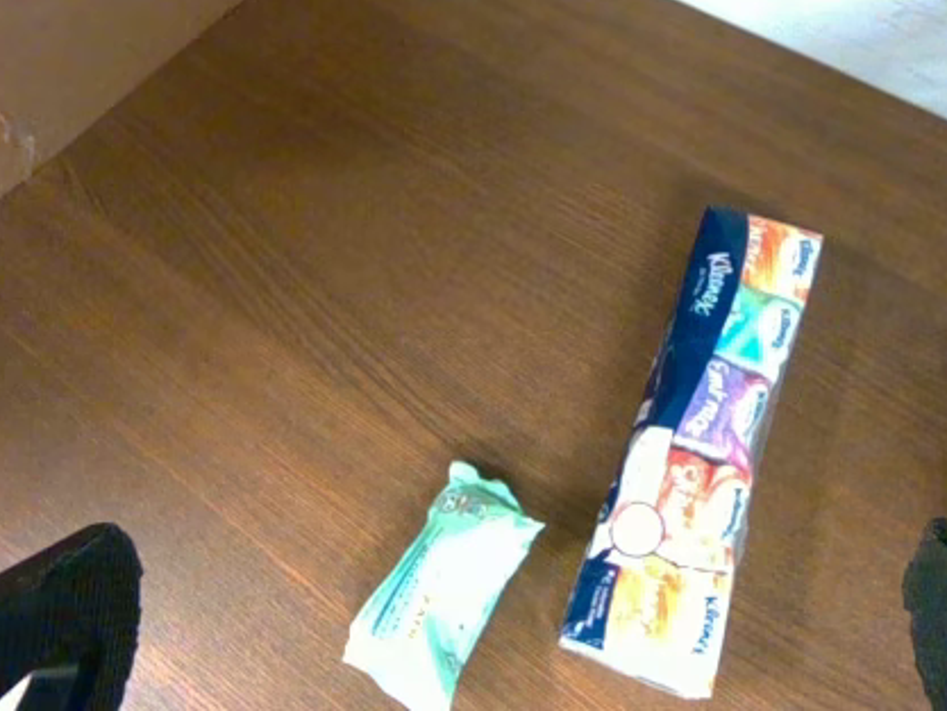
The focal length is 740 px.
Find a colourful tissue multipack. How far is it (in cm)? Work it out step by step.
Location: (657, 571)
Edge pixels: (631, 434), (754, 465)
Size in the image = √((754 − 631)² + (465 − 434)²) = 127 px
True size ≈ 6.5 cm
Depth = focal length × true size ÷ size in the image = 740 × 6.5 ÷ 127 = 37.9 cm
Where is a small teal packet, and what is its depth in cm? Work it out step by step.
Location: (421, 621)
Edge pixels: (397, 565), (490, 613)
Size in the image = √((490 − 397)² + (613 − 565)²) = 105 px
True size ≈ 5.5 cm
Depth = focal length × true size ÷ size in the image = 740 × 5.5 ÷ 105 = 38.8 cm
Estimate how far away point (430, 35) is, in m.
0.611
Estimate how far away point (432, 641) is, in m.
0.359
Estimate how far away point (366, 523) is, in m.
0.427
